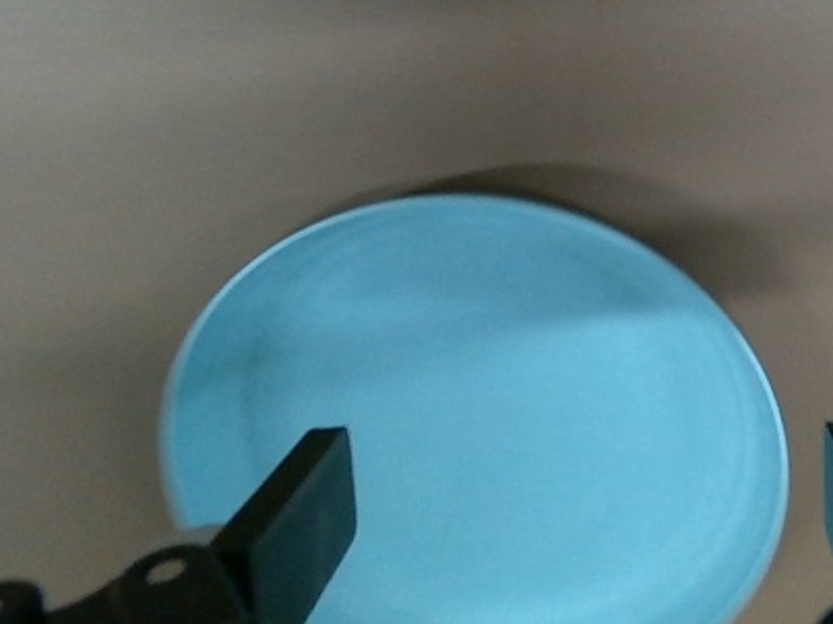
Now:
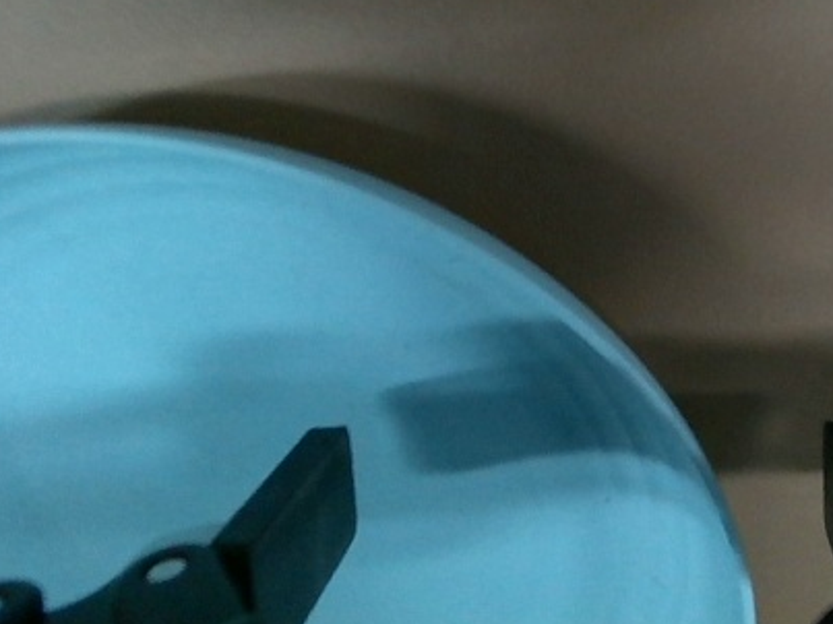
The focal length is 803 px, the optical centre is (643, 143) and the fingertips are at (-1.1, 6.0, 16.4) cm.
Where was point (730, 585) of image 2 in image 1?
[773, 432]
